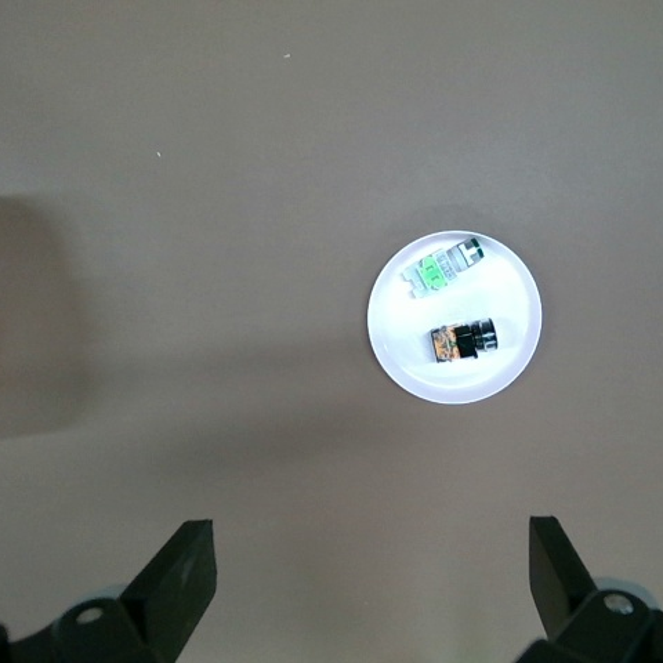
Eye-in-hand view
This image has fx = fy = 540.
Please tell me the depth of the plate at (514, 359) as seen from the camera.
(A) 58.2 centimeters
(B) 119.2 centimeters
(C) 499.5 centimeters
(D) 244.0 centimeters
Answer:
A
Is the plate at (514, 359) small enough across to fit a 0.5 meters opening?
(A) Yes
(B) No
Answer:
A
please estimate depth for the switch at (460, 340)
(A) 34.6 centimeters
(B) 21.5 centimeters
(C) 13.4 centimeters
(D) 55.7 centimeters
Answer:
D
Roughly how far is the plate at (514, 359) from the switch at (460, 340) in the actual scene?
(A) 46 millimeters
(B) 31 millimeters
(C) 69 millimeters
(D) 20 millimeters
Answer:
C
